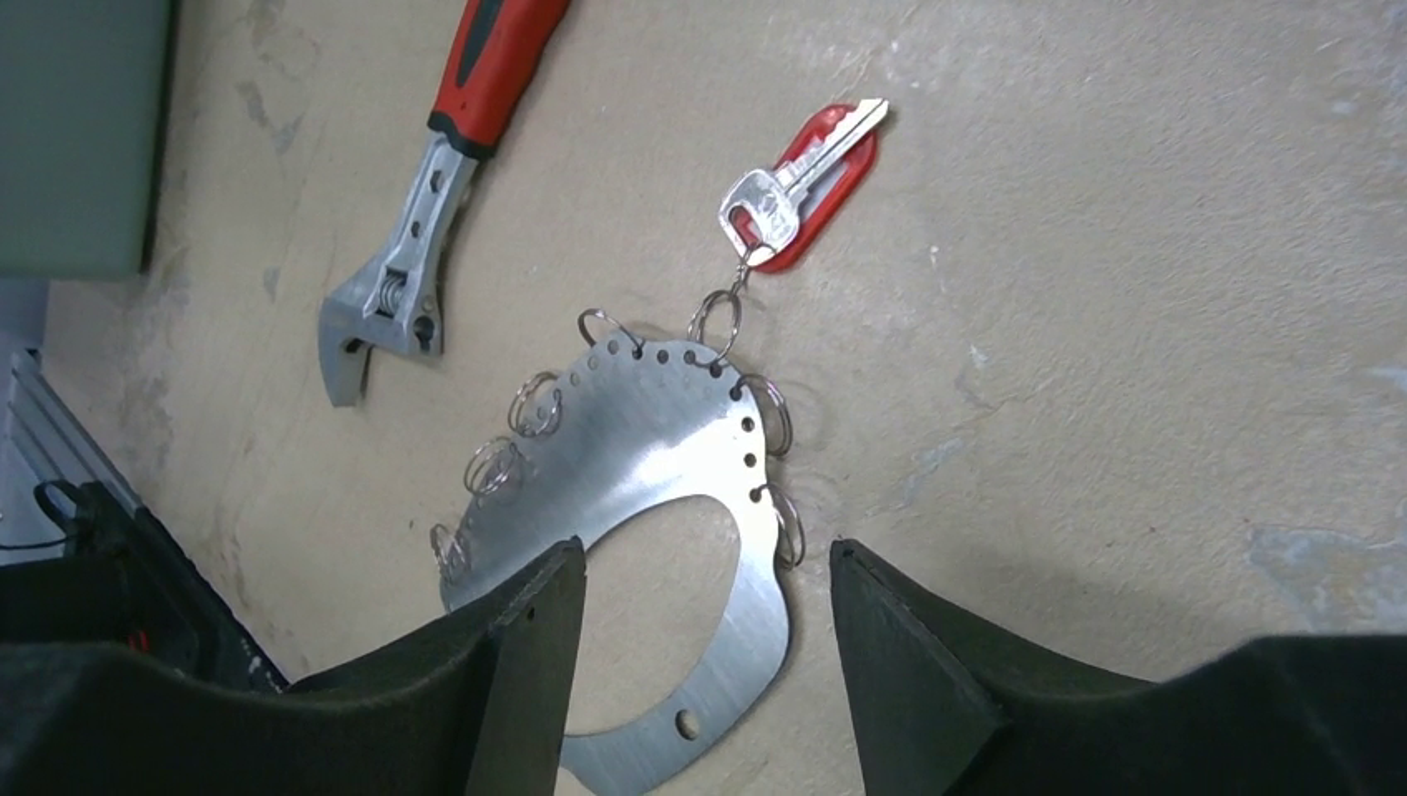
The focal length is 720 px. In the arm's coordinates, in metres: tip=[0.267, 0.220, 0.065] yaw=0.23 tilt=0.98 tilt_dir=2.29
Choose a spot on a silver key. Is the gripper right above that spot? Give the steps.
Silver key: pixel (769, 194)
Spot straight below the gripper: (821, 509)
Offset right in the image ~ -0.013 m
Offset up in the image ~ 0.085 m
Image right, in the arm's axes = (cos(yaw), sin(yaw)) = (cos(0.23), sin(0.23)) = (0.974, 0.228)
Image up, in the arm's axes = (-sin(yaw), cos(yaw)) = (-0.228, 0.974)
Move = offset right * image right + offset up * image up = -0.013 * (0.974, 0.228) + 0.085 * (-0.228, 0.974) = (-0.032, 0.080) m
New position = tip + move = (0.267, 0.220) + (-0.032, 0.080) = (0.235, 0.300) m
Length of the move = sqrt((-0.032)**2 + 0.080**2) = 0.086 m
Lined up (within 0.02 m)? 0.086 >= 0.02, so no
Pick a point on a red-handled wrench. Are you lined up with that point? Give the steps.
Red-handled wrench: pixel (379, 314)
Spot straight below the gripper: (821, 509)
Offset right in the image ~ -0.183 m
Offset up in the image ~ 0.064 m
Image right, in the arm's axes = (cos(yaw), sin(yaw)) = (cos(0.23), sin(0.23)) = (0.974, 0.228)
Image up, in the arm's axes = (-sin(yaw), cos(yaw)) = (-0.228, 0.974)
Move = offset right * image right + offset up * image up = -0.183 * (0.974, 0.228) + 0.064 * (-0.228, 0.974) = (-0.193, 0.021) m
New position = tip + move = (0.267, 0.220) + (-0.193, 0.021) = (0.074, 0.241) m
Length of the move = sqrt((-0.193)**2 + 0.021**2) = 0.194 m
Lined up (within 0.02 m)? 0.194 >= 0.02, so no
